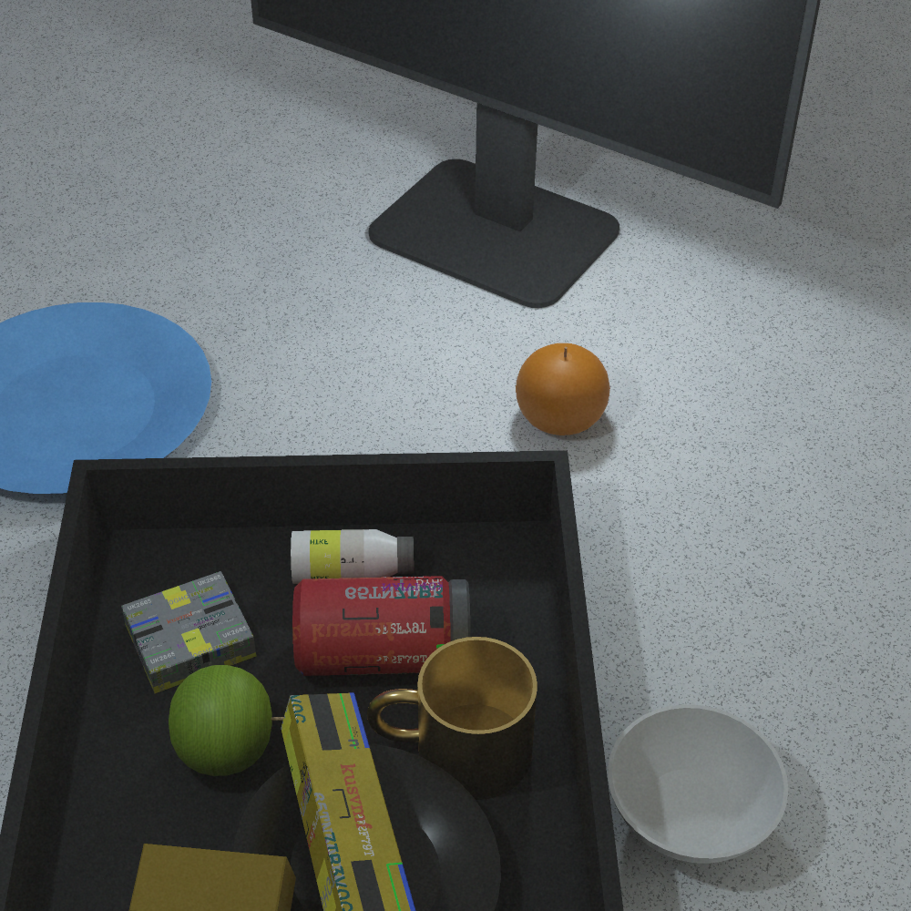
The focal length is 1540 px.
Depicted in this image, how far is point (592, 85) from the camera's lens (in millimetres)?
1395

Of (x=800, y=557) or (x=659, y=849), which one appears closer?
(x=659, y=849)

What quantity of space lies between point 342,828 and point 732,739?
305mm

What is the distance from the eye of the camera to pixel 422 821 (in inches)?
41.92

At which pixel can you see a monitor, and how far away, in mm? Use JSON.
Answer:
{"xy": [581, 83], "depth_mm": 1400}

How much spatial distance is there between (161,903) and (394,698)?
8.70 inches

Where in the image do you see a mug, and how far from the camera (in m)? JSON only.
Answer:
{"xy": [470, 701], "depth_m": 1.158}

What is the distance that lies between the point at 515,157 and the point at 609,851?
2.472 ft

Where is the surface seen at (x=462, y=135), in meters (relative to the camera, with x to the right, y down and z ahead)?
(0.008, -0.355, 1.711)

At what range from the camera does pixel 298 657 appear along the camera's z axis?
1.143 meters

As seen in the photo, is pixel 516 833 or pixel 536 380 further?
pixel 536 380

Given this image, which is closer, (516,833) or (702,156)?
(516,833)

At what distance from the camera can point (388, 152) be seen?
1.686m

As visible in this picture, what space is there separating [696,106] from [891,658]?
50.2 centimetres

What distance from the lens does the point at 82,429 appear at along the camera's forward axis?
53.99 inches

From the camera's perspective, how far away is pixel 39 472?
1327 millimetres

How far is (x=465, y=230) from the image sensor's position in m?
1.572

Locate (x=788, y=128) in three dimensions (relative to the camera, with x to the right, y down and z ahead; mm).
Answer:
(283, -278, 1310)

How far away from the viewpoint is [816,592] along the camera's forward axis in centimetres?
125.0
